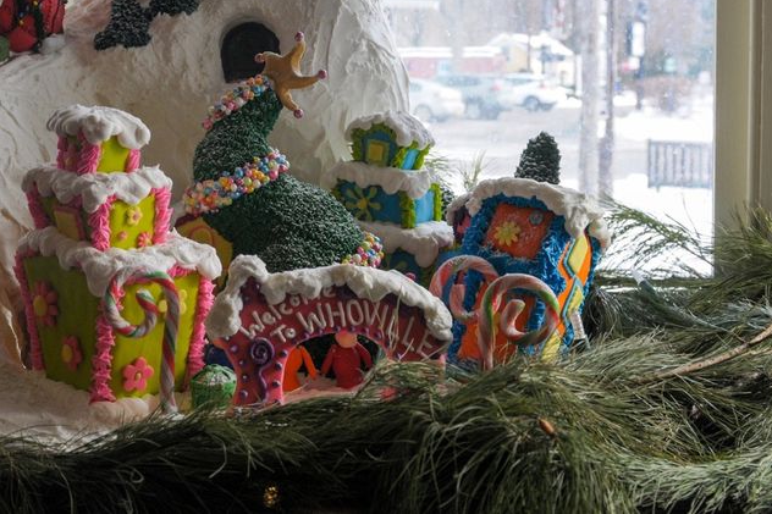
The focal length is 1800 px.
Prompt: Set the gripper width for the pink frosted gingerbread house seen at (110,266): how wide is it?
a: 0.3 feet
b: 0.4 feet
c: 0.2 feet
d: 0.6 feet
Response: d: 0.6 feet

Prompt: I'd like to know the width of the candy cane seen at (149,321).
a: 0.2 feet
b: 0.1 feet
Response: a: 0.2 feet

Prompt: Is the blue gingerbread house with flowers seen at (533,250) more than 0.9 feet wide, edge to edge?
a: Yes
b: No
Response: b: No

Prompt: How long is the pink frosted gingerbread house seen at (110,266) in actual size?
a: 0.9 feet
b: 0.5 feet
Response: a: 0.9 feet

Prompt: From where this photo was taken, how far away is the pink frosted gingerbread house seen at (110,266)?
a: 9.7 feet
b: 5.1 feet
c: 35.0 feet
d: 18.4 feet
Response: b: 5.1 feet

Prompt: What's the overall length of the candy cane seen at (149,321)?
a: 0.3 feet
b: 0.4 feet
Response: b: 0.4 feet

